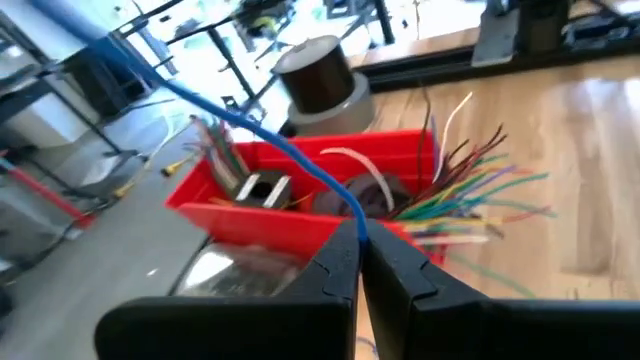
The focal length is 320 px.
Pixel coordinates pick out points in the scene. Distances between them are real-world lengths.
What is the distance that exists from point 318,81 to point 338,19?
2.749 m

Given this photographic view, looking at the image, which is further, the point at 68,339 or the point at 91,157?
the point at 91,157

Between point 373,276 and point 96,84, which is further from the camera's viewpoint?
point 96,84

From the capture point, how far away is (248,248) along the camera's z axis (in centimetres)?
36.8

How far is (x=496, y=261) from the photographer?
27.8 cm

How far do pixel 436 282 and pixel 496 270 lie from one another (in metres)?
0.250

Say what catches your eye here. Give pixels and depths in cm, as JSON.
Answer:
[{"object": "thick grey tape roll", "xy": [315, 80], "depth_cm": 45.0}]

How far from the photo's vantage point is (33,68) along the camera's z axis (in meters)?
2.343

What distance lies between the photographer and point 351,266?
0.233 ft

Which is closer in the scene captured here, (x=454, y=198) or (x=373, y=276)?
(x=373, y=276)

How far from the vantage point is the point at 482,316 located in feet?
0.114

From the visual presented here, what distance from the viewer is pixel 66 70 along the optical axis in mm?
3365

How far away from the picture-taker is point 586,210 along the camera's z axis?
10.93 inches

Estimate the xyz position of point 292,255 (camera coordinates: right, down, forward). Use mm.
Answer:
(-32, 75, 337)

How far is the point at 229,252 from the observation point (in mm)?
376

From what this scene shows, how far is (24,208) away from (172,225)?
1314 mm

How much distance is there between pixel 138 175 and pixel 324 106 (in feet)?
9.198

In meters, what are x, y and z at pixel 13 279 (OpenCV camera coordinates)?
(-2.207, 0.687, 2.286)
